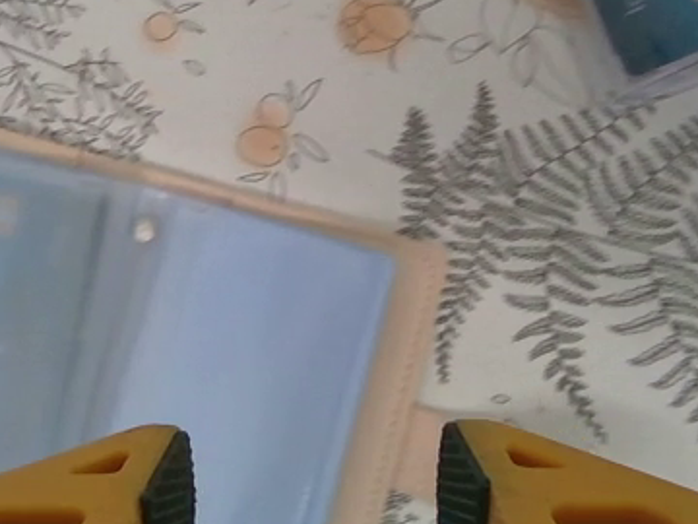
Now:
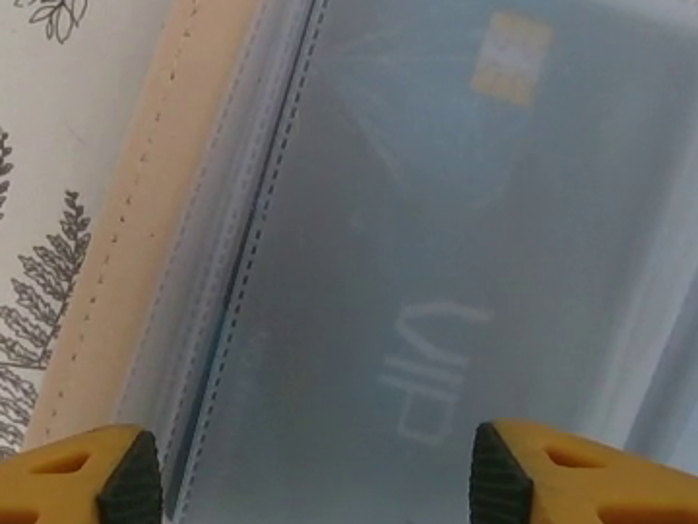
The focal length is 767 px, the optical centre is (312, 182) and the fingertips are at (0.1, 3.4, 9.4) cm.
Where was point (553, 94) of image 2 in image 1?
[25, 229]
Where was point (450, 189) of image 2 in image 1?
out of view
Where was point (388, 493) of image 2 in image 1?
out of view
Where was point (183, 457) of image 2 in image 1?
out of view
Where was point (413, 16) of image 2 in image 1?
out of view
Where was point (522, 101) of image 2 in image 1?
[10, 236]
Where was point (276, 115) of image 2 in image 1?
out of view
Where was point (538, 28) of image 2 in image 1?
[12, 200]
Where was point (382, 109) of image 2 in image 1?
out of view
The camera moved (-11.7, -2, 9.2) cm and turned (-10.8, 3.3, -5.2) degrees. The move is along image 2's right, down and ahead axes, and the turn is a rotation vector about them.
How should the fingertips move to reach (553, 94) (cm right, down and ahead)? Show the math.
Match in image 1: (25, 229)
Lens distortion: small
Corrected for the turn = (25, 229) rotated by (10.8, -3.3, 5.2) degrees = (-26, 54)
Parallax in x = -26 - 553 = -579 px
Pixels from centre = -26 - 312 = -338 px
Depth = (focal length × move right - pixels from centre × move ahead) / parallax = (767 × (-11.7) - (-338) × 9.2) / (-579) = (-8973.9 - (-3109.6)) / (-579) = -5864.3 / (-579) = 10.1 cm
Right of the camera = (x - centre x) × depth / focal length = (553 - 312) × 10.1 / 767 = 3.2 cm
Down from the camera = (y - centre y) × depth / focal length = (94 - 182) × 10.1 / 767 = -1.2 cm
Offset = (right, down, depth) - fingertips = (3.2, -1.2, 10.1) - (0.1, 3.4, 9.4) = (3.1, -4.6, 0.7) cm
If I closed now, would that point be between the fingertips? no
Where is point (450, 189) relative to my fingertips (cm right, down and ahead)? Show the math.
Match in image 1: out of view, so can't triangulate
Estimated depth ≈ 10.3 cm
Right of the camera = (x - centre x) × depth / focal length = (450 - 312) × 10.3 / 767 = 1.9 cm
Down from the camera = (y - centre y) × depth / focal length = (189 - 182) × 10.3 / 767 = 0.1 cm
Offset = (right, down, depth) - fingertips = (1.9, 0.1, 10.3) - (0.1, 3.4, 9.4) = (1.8, -3.3, 0.9) cm
If I closed now, would that point be between the fingertips? no
